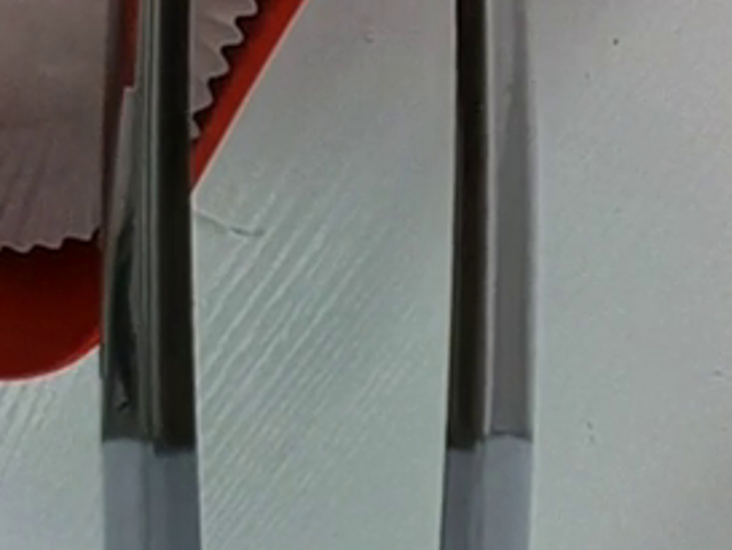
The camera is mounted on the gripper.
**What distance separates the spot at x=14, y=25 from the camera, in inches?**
5.9 inches

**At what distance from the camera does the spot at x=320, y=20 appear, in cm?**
16.9 centimeters

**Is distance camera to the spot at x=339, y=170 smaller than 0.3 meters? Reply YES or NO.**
YES

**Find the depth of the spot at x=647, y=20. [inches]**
7.0 inches

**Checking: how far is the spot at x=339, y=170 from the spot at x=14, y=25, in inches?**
2.7 inches

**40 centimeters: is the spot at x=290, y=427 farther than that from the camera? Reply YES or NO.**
NO

